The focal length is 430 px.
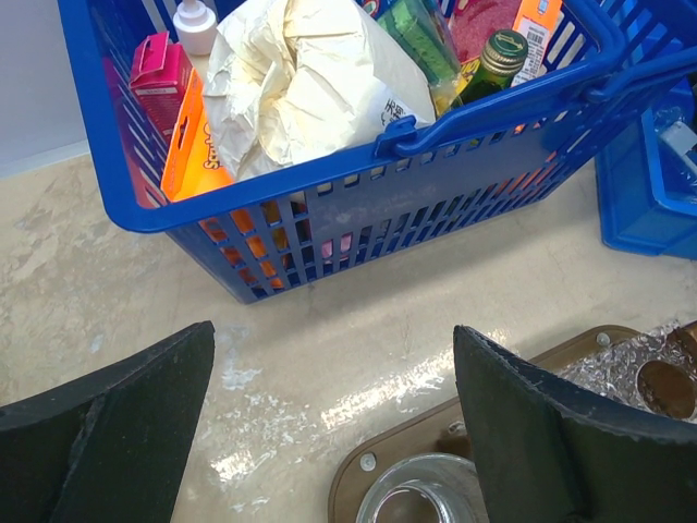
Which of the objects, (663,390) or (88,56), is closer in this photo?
(88,56)

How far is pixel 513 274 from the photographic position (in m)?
0.41

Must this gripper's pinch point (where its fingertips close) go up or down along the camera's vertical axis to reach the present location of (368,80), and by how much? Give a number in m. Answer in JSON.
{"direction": "up", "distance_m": 0.113}

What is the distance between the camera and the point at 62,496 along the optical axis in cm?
7.0

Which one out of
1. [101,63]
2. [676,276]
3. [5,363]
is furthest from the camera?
[676,276]

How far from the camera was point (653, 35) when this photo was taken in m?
0.31

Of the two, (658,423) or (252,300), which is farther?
(252,300)

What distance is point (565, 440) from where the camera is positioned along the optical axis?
0.07 metres

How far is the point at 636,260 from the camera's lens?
42.3 centimetres

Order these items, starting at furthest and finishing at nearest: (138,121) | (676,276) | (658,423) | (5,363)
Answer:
(676,276), (5,363), (138,121), (658,423)

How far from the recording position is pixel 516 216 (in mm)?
436

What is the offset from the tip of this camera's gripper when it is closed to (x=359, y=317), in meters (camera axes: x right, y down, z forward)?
(0.012, 0.023, 0.232)

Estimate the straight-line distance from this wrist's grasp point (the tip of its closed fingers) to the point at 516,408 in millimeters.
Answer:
71

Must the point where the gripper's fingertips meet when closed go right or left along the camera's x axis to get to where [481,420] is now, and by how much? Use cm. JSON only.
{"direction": "right", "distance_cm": 4.3}

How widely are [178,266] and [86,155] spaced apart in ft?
0.56

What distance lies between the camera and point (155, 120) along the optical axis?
0.29 m

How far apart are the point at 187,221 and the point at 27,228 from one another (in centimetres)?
31.5

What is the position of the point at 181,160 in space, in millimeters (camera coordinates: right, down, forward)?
(-110, -66, 267)

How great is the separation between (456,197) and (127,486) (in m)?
0.30

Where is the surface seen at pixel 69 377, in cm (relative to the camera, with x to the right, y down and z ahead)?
(-23.4, 9.2, 34.3)

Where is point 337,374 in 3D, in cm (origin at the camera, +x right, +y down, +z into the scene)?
(-1.6, 9.2, 35.8)

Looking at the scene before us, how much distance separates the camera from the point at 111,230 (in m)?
0.40

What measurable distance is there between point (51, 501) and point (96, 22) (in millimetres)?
277

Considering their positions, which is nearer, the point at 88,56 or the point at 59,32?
the point at 88,56

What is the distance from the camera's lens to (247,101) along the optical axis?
0.684ft

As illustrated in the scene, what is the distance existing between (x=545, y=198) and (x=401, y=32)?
23.4 centimetres
